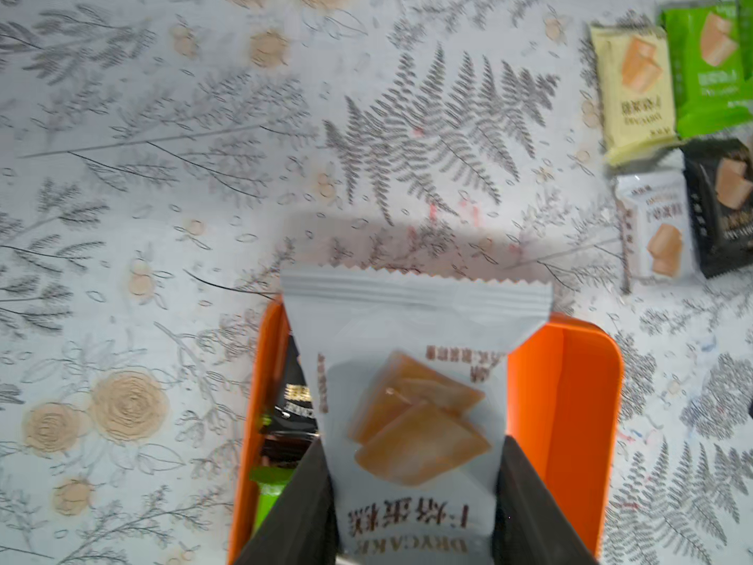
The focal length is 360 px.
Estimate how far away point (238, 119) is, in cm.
20.8
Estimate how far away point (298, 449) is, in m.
0.19
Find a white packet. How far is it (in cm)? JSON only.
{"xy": [653, 209], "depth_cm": 23.5}
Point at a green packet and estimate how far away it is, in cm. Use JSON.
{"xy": [709, 86], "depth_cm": 23.4}
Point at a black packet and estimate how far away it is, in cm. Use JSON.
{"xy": [724, 194], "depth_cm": 24.0}
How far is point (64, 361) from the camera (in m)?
0.20
